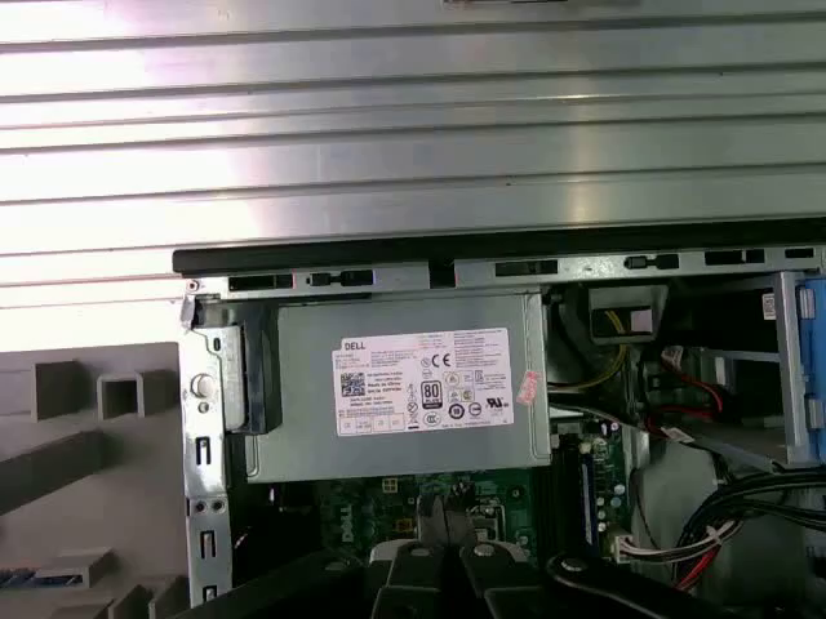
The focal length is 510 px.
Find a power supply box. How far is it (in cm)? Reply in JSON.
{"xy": [402, 401], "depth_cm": 22.4}
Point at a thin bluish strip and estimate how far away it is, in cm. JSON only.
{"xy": [32, 575], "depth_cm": 35.0}
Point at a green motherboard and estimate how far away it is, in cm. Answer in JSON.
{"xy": [389, 510], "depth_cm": 36.1}
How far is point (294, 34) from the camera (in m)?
0.383
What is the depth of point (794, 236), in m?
0.221
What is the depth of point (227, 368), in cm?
21.0
